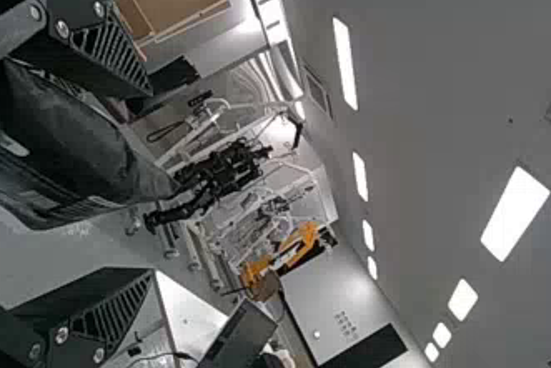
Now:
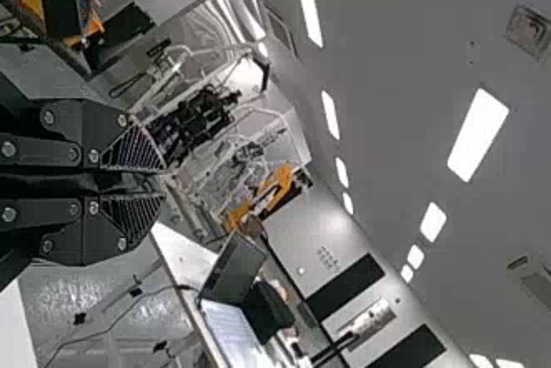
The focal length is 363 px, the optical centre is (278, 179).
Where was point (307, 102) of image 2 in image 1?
[337, 163]
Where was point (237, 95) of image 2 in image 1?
[268, 150]
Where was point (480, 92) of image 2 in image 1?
[518, 170]
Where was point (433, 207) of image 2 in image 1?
[464, 284]
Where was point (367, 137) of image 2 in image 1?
[396, 202]
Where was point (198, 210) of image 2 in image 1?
[217, 259]
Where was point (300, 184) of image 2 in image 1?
[324, 242]
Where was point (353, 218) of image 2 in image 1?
[377, 284]
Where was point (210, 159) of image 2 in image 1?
[236, 209]
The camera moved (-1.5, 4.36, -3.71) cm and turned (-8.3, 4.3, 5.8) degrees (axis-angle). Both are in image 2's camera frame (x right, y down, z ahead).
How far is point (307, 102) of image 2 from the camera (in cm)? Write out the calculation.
In image 1: (337, 163)
Lens distortion: small
Corrected for the turn = (337, 163) rotated by (8.3, -4.3, -5.8) degrees = (306, 105)
Disparity in y = 105 - 102 = 3 px, too small to triangulate
Estimated depth: about 681.1 cm
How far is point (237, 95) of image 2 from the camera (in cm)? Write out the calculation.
In image 1: (268, 150)
Lens distortion: small
Corrected for the turn = (268, 150) rotated by (8.3, -4.3, -5.8) degrees = (234, 98)
Disparity in x = 234 - 237 = -3 px, too small to triangulate
Estimated depth: about 332.4 cm
